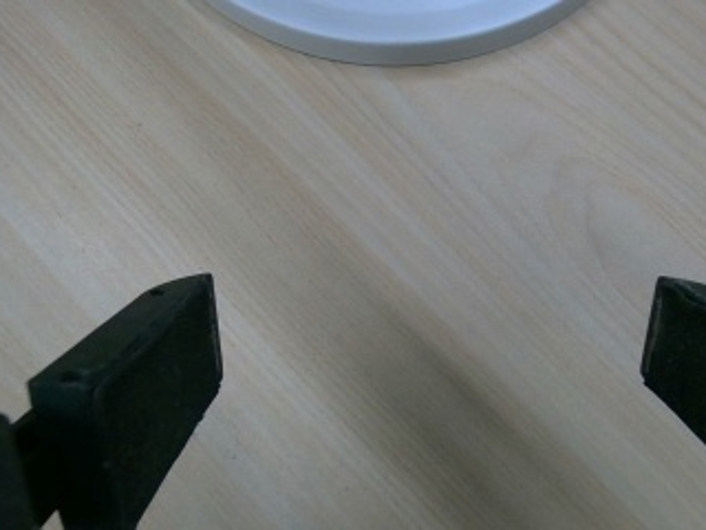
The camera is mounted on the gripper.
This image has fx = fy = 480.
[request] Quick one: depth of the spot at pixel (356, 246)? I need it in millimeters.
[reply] Approx. 158 millimeters.
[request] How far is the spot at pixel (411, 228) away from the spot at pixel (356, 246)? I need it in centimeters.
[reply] Approx. 1.9 centimeters.
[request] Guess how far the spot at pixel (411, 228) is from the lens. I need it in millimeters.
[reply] Approx. 158 millimeters.
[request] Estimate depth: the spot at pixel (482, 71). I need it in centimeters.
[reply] Approx. 16.4 centimeters.
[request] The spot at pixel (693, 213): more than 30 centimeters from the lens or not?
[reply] No.
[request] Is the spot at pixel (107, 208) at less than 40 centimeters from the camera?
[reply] Yes.
